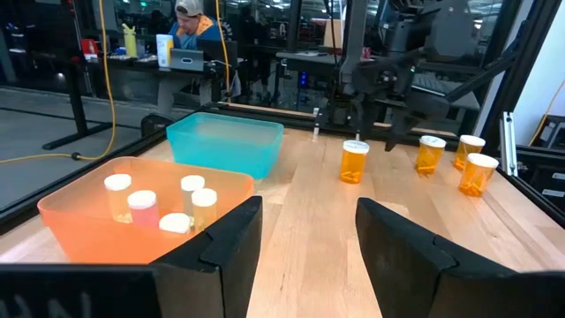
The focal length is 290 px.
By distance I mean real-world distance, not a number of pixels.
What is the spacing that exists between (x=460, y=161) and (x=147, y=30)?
3033mm

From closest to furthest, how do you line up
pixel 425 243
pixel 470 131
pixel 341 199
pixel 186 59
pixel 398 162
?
1. pixel 425 243
2. pixel 341 199
3. pixel 398 162
4. pixel 470 131
5. pixel 186 59

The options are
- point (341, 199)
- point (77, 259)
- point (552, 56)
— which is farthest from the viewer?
point (552, 56)

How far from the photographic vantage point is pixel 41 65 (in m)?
2.372

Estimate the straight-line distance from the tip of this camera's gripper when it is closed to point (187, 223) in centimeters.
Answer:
19.1

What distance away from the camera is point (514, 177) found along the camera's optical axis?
58.9 centimetres

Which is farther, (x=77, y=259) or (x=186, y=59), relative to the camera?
(x=186, y=59)

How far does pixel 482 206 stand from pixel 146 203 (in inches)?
19.73

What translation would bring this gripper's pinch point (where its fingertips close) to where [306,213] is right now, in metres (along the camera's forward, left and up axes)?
(0.297, -0.021, -0.054)

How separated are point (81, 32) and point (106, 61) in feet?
1.023

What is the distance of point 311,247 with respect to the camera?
34.1 cm

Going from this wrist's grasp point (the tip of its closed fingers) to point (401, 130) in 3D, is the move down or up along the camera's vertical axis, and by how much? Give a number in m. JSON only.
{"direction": "up", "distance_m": 0.071}

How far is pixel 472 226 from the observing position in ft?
1.347

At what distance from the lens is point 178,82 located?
2.546 m

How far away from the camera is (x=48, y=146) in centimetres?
257.5

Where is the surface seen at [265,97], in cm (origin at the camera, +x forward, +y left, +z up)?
(343.1, 23.7, 77.2)

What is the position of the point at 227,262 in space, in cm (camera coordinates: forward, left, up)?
(6.5, 1.3, -2.3)

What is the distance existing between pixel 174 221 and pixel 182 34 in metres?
2.510

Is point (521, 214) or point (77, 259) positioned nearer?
point (77, 259)

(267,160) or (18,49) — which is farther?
(18,49)

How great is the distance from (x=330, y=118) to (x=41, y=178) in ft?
7.714

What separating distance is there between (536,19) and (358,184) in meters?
0.515

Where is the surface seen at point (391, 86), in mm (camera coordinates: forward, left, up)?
(446, -167, 119)

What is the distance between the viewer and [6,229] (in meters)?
0.315

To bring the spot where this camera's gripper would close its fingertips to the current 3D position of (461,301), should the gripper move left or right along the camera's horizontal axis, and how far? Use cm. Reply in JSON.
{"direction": "right", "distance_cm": 2.1}

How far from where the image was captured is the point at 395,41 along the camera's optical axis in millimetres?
457

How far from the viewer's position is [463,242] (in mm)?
373
